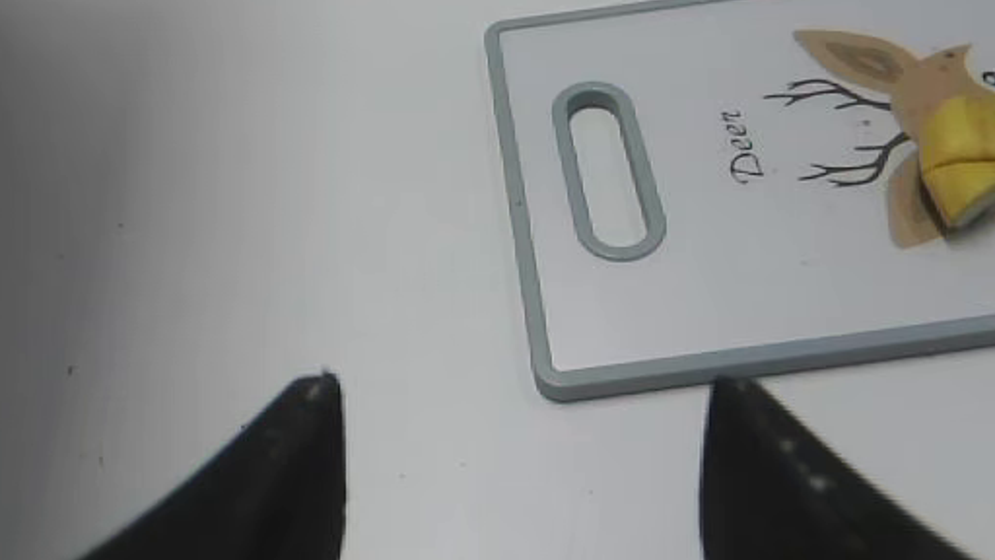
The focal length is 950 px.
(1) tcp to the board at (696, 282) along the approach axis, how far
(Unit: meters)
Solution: 0.27
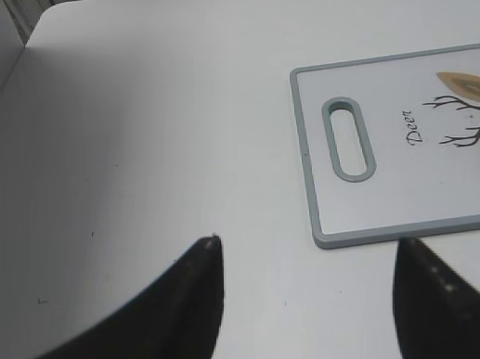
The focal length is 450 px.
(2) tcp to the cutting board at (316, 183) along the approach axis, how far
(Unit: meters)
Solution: 0.28
